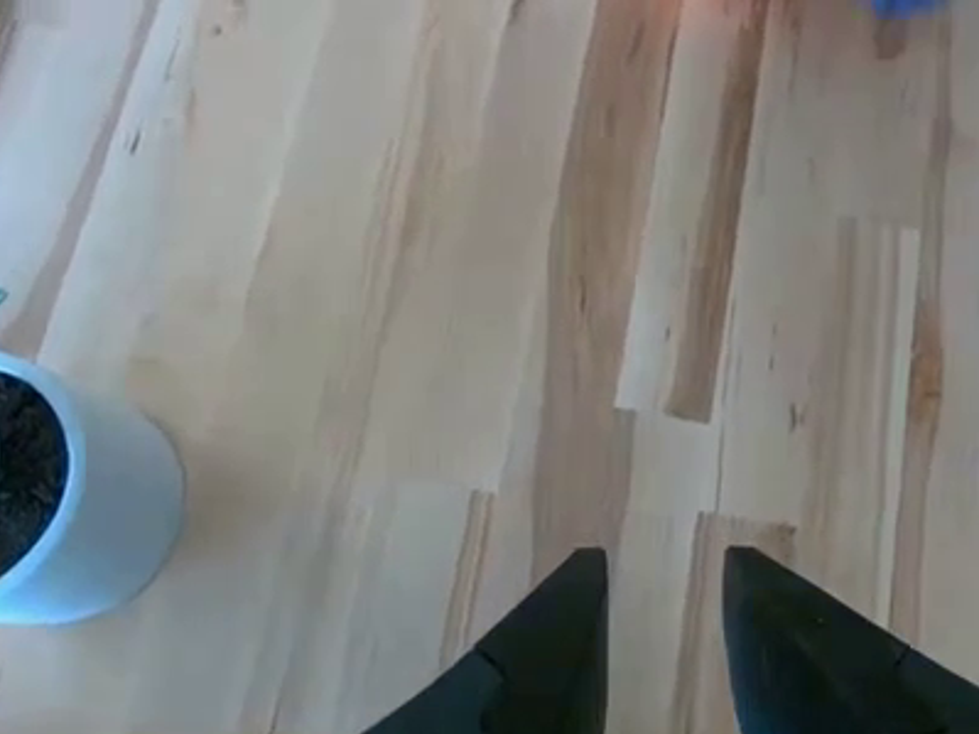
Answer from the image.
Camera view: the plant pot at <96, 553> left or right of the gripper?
To reach the plant pot at <96, 553>, the hand has to go left.
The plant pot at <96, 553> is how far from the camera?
From the lens, the plant pot at <96, 553> is about 0.298 meters away.
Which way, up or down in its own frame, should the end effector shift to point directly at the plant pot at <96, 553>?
In gripper coordinates, pointing straight at the plant pot at <96, 553> requires the gripper to move down.
